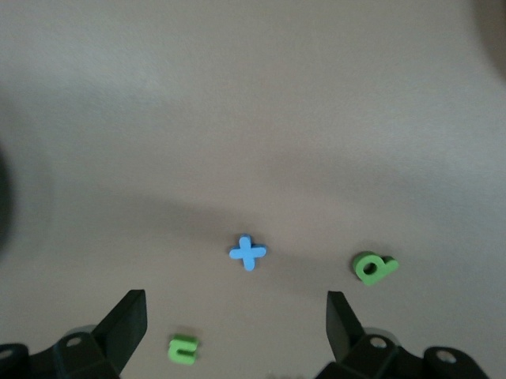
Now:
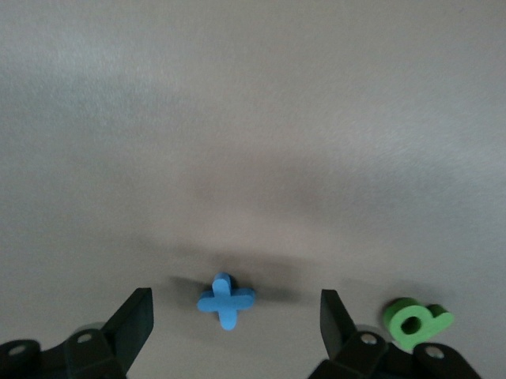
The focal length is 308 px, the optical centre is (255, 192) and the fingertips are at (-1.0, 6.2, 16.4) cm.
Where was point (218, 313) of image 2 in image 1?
[243, 259]
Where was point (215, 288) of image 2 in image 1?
[241, 243]
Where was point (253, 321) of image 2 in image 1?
[265, 265]
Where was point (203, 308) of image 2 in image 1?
[233, 256]
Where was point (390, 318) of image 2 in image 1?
[356, 264]
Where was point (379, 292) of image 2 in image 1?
[350, 247]
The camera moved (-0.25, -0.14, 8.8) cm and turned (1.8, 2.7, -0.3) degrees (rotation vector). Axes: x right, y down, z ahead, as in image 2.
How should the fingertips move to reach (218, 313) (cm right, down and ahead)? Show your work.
Same point in image 1: (243, 259)
Lens distortion: small
Corrected for the turn = (243, 259) rotated by (-1.8, -2.7, 0.3) degrees = (228, 269)
Parallax in y = 269 − 313 = -44 px
Pixels from centre = 269 − 192 = 77 px
Depth = (focal length × move down − pixels from centre × move ahead) ÷ parallax = (308 × (-0.14) − 77 × 8.8) ÷ (-44) = (-43.12 − 677.6) ÷ (-44) = -720.72 ÷ (-44) = 16.4 cm
Right of the camera = (x − centre x) × depth ÷ focal length = (218 − 255) × 16.4 ÷ 308 = -2.0 cm
Down from the camera = (y − centre y) × depth ÷ focal length = (313 − 192) × 16.4 ÷ 308 = 6.4 cm
Offset = (right, down, depth) − fingertips = (-2.0, 6.4, 16.4) − (-1.0, 6.2, 16.4) = (-1.0, 0.2, 0.0) cm
Between the fingers? yes
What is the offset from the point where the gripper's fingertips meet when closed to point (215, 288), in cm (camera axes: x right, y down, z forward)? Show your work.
Same point in image 1: (241, 243)
Lens distortion: small
Corrected for the turn = (241, 243) rotated by (-1.8, -2.7, 0.3) degrees = (226, 253)
Parallax in y = 253 − 288 = -35 px
Pixels from centre = 253 − 192 = 61 px
Depth = (focal length × move down − pixels from centre × move ahead) ÷ parallax = (308 × (-0.14) − 61 × 8.8) ÷ (-35) = (-43.12 − 536.8) ÷ (-35) = -579.92 ÷ (-35) = 16.6 cm
Right of the camera = (x − centre x) × depth ÷ focal length = (215 − 255) × 16.6 ÷ 308 = -2.2 cm
Down from the camera = (y − centre y) × depth ÷ focal length = (288 − 192) × 16.6 ÷ 308 = 5.2 cm
Offset = (right, down, depth) − fingertips = (-2.2, 5.2, 16.6) − (-1.0, 6.2, 16.4) = (-1.2, -1.0, 0.2) cm
Between the fingers? maybe
